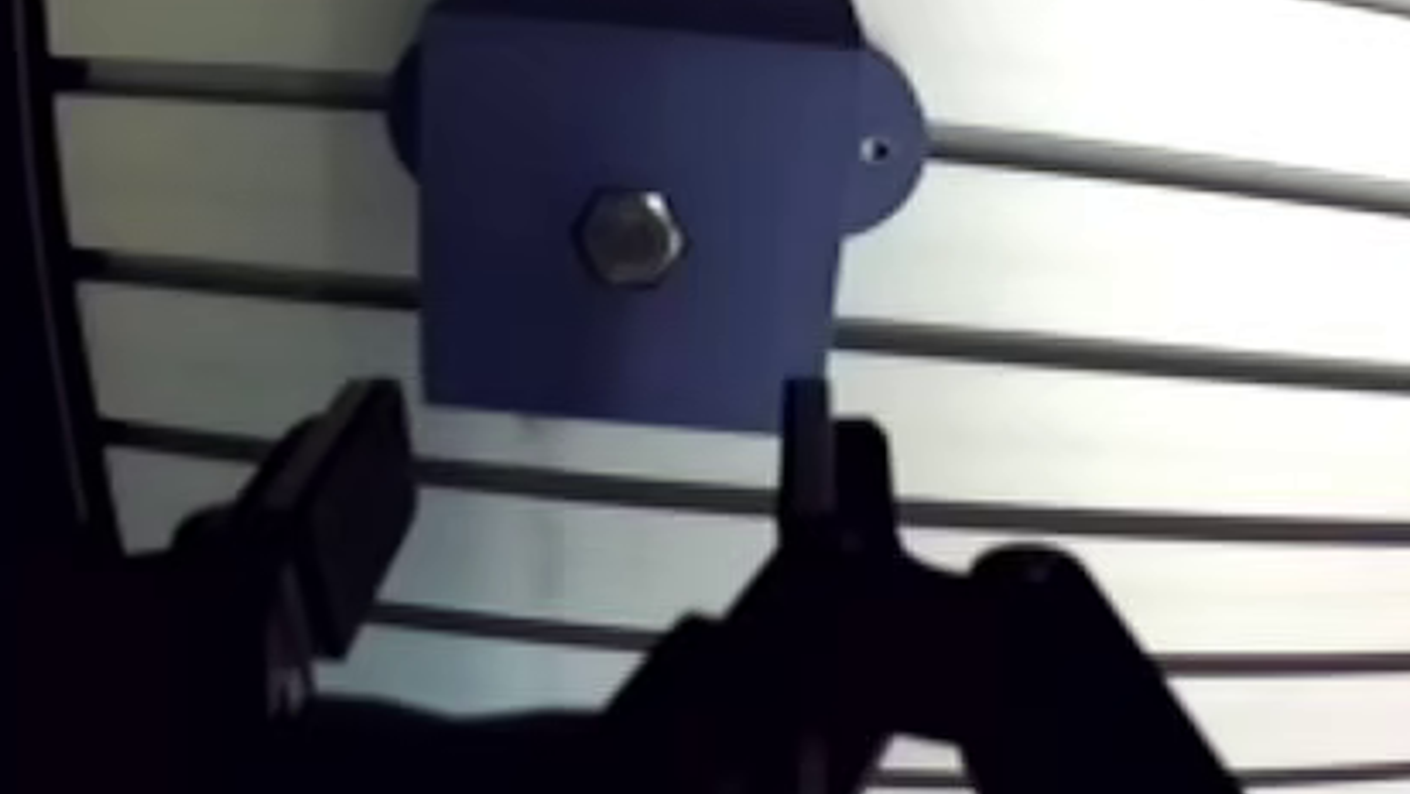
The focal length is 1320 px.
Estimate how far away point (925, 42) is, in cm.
28.5
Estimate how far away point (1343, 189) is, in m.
0.310
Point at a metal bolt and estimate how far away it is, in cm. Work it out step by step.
Location: (627, 227)
Endpoints: (576, 237), (682, 237)
Size in the image = 682 − 576 = 106 px
Physical size ≈ 1.8 cm
Depth = focal length × physical size ÷ size in the image = 1320 × 1.8 ÷ 106 = 22.4 cm
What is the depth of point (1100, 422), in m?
0.328
